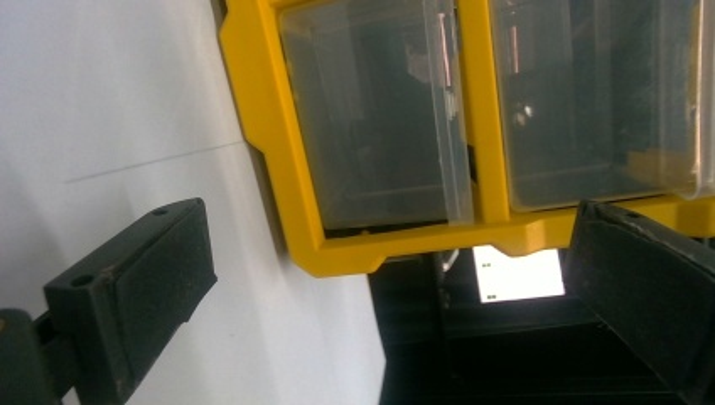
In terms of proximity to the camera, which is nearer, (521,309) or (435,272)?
(435,272)

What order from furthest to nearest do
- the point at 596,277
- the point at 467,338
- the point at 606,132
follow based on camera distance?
the point at 467,338 > the point at 606,132 > the point at 596,277

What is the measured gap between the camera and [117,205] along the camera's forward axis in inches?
4.13

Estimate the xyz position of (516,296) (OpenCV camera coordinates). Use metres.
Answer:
(0.662, 0.381, 1.500)

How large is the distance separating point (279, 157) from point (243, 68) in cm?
4.4

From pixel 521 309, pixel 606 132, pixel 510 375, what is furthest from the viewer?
pixel 521 309

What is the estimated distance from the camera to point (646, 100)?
0.151 metres

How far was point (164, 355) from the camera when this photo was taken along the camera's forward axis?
0.114 m

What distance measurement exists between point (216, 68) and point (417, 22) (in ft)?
0.300

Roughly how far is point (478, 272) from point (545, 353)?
0.426 m

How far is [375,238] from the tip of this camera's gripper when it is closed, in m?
0.074

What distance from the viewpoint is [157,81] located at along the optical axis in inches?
4.99

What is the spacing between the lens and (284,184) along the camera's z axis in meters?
0.180

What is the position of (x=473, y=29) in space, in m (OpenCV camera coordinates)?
(0.049, -0.073, 0.153)

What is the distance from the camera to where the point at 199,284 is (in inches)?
3.12

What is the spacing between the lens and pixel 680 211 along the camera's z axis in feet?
0.513

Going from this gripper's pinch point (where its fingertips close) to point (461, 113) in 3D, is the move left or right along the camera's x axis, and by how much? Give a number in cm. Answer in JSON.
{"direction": "right", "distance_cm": 3.6}

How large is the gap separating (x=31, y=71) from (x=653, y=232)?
0.456 feet

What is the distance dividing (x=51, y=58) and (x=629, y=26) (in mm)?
198

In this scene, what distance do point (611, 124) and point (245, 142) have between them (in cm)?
16.6

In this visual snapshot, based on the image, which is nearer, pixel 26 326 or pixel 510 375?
pixel 26 326

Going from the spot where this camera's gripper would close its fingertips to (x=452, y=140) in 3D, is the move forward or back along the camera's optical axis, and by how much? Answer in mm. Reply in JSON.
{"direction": "forward", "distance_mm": 47}

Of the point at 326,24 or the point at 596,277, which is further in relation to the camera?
the point at 326,24

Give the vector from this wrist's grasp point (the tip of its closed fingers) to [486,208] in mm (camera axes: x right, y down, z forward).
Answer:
(52, -6, 59)

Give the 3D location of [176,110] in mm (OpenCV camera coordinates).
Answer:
(-66, -34, 134)

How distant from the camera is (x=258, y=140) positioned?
0.176 m

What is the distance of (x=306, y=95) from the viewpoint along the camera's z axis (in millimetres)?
179
